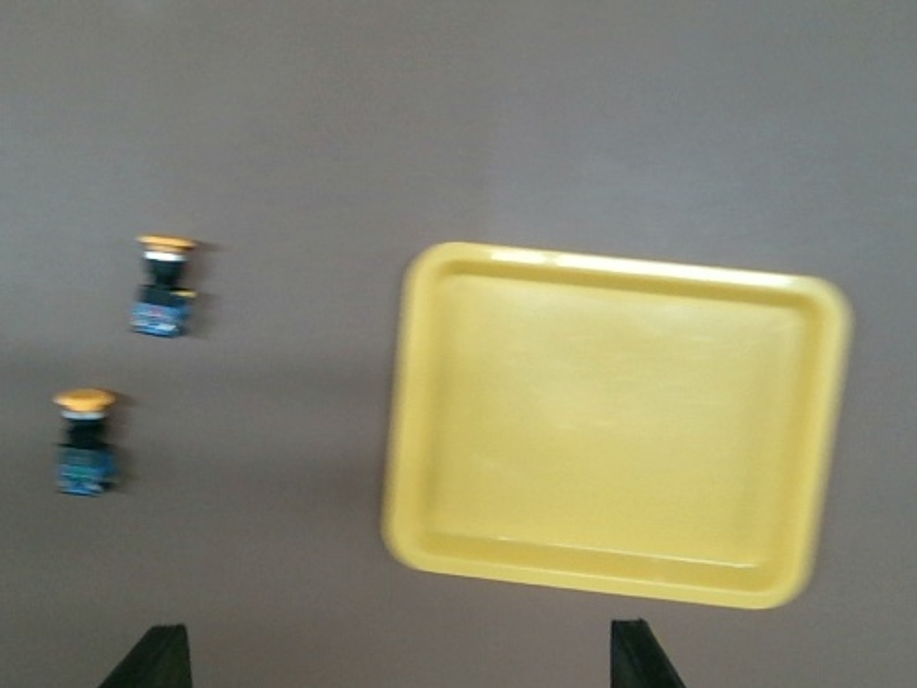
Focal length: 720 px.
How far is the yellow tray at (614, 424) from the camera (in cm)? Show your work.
Actual span ≈ 33.9 cm
Edges: (395, 402), (829, 447)
Span in pixels = √((829 − 395)² + (447 − 402)²) = 436 px
Depth = focal length × actual span ÷ span in pixels = 720 × 33.9 ÷ 436 = 56.0 cm
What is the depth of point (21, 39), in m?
0.580
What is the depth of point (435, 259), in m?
0.551
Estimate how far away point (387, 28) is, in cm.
55.9
